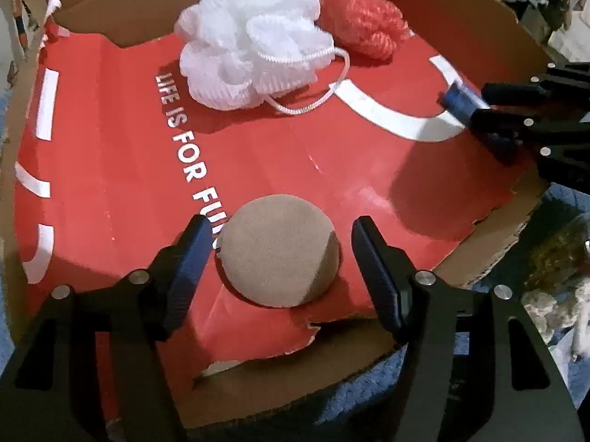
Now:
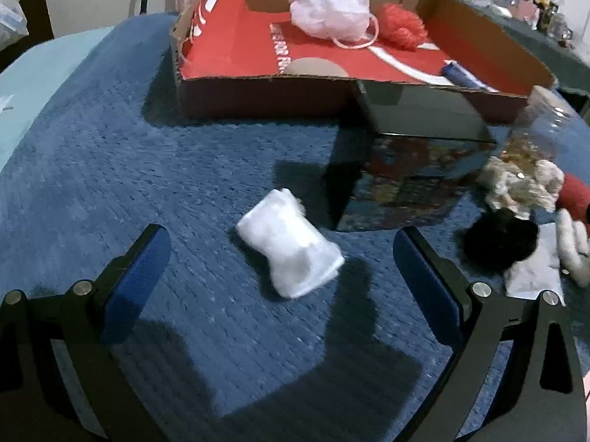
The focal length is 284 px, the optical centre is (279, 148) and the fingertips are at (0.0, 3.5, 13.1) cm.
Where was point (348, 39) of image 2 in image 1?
[298, 91]
